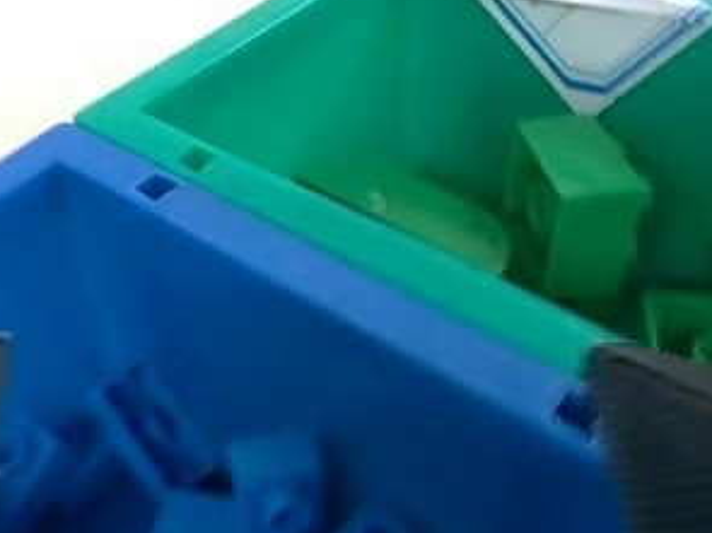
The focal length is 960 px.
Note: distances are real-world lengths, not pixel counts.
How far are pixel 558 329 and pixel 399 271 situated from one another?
0.097 feet

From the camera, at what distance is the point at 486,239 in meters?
0.250

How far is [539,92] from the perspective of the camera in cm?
26.6

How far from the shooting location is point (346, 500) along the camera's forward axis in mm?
199

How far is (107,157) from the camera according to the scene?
0.650 ft

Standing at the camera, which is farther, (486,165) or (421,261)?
(486,165)

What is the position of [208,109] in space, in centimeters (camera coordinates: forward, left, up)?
(23.2, 3.6, 3.8)

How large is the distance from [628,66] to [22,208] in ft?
0.496

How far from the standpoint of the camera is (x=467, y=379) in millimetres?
155

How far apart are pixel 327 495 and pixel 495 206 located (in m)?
0.123

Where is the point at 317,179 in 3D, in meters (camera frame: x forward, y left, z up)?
(0.270, 0.011, 0.024)

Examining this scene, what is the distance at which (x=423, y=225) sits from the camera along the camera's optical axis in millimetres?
253

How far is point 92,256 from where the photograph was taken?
0.687 ft

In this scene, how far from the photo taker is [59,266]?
207mm

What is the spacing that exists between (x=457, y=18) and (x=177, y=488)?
0.149 m

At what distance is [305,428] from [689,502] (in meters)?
0.117

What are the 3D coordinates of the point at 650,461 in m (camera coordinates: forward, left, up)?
(0.093, -0.027, -0.018)

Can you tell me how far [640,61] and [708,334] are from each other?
6.9cm

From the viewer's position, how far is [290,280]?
17.3 centimetres
